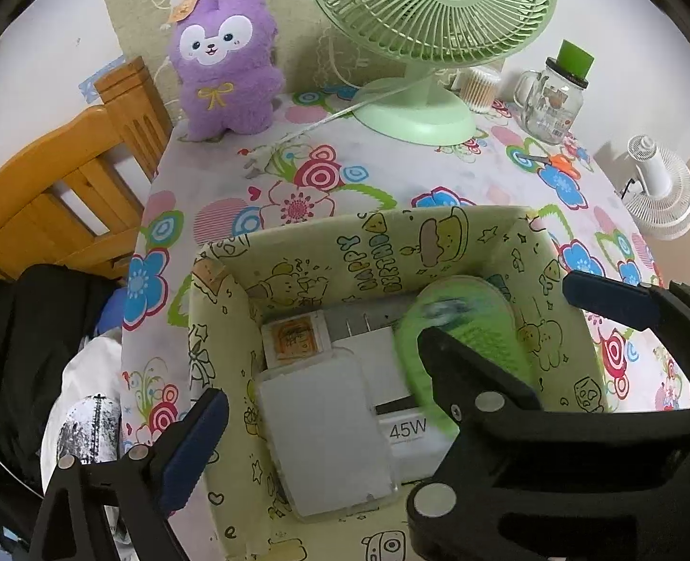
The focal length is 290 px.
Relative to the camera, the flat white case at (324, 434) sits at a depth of 12.6 centimeters.
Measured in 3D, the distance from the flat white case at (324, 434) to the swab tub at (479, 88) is 48.1 centimeters.
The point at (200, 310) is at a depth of 11.9 centimeters.
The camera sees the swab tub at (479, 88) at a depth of 34.3 centimeters.
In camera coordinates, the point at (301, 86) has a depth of 38.2 centimeters.
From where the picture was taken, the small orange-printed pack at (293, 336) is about 18.3 centimeters away.
